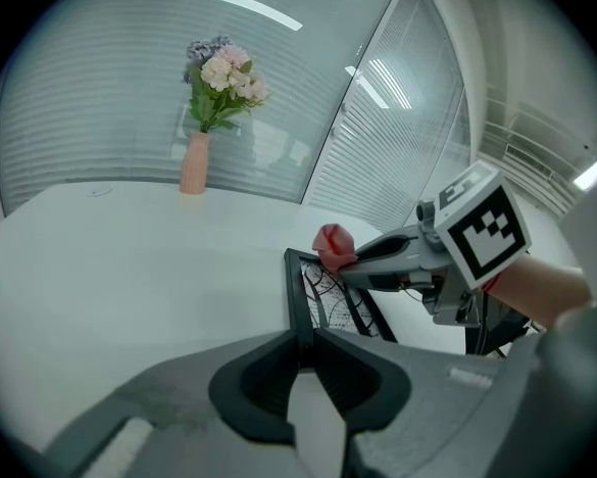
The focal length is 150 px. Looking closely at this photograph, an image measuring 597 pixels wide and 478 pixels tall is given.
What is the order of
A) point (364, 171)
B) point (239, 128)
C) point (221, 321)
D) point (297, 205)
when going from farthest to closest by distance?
1. point (364, 171)
2. point (297, 205)
3. point (239, 128)
4. point (221, 321)

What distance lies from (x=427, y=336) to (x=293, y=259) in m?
0.237

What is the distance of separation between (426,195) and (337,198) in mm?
1079

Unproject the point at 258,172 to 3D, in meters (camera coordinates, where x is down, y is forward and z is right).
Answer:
(-0.199, 0.432, -0.117)

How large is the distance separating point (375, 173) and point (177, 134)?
0.754 meters

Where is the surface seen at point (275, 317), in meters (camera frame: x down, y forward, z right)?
(0.070, 0.126, -0.021)

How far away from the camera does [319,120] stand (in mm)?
424

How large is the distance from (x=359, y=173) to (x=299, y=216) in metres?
0.396

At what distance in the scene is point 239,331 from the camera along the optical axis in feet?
0.337

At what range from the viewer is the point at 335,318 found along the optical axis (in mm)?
140

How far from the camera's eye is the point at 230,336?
0.096m

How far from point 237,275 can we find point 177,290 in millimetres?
60

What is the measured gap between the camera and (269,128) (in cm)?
37.7

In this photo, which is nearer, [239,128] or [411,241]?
[411,241]

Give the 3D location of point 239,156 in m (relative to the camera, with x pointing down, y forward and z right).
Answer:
(-0.226, 0.382, -0.160)

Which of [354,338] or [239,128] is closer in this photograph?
[354,338]

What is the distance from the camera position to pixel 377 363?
0.165ft

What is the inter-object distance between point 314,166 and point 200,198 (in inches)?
14.87

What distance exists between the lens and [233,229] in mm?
229

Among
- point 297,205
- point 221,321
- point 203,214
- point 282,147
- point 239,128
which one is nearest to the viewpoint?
point 221,321

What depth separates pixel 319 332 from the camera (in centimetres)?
9.6

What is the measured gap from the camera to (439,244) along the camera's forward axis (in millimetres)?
103

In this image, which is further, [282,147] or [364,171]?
[364,171]
